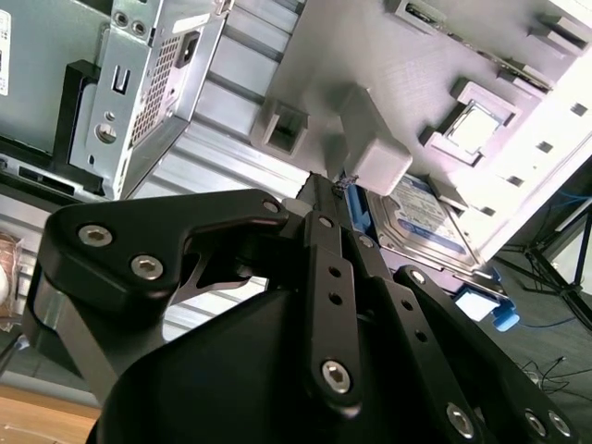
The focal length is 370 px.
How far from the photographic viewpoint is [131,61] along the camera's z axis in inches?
5.79

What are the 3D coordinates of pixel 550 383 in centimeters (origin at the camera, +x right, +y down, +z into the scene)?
(131.2, 83.9, 185.6)

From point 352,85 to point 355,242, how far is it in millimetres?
224

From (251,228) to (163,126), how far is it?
8.68 inches

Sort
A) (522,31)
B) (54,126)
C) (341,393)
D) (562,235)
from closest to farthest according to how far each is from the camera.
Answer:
(341,393) < (54,126) < (522,31) < (562,235)

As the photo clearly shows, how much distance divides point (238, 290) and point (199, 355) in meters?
0.395

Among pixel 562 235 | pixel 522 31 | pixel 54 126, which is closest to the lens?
pixel 54 126

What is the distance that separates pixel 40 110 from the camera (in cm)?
17.3

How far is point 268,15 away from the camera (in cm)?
28.9

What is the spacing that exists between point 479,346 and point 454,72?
0.897 ft

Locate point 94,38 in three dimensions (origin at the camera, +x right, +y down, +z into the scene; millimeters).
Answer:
(-86, -78, 156)

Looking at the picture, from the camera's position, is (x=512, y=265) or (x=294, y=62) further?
(x=512, y=265)

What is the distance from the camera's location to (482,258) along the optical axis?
0.871 ft

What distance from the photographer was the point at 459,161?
0.334 metres

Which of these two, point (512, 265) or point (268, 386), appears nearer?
point (268, 386)

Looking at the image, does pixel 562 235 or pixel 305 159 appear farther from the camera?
pixel 562 235

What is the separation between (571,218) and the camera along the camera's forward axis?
3.503ft

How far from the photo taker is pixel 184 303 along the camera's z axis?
0.461 metres

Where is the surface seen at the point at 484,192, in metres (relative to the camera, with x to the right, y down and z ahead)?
(0.193, -0.028, 0.371)

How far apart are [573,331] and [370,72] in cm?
190.9

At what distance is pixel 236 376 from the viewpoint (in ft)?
0.206

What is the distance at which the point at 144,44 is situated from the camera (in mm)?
144

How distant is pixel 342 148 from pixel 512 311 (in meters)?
0.180
